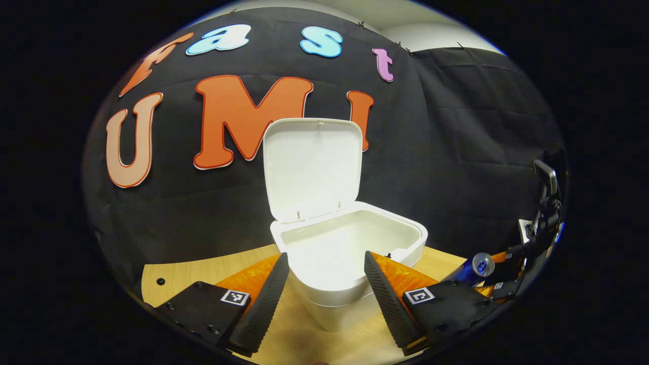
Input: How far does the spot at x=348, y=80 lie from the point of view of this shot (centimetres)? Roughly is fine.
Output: 49
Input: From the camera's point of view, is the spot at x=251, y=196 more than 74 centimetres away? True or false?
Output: false
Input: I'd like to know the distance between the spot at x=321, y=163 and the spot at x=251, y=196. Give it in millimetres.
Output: 316
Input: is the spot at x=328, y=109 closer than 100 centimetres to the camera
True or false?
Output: true
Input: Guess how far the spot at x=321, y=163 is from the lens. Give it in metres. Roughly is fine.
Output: 0.28
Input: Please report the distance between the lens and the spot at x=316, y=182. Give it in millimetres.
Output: 286
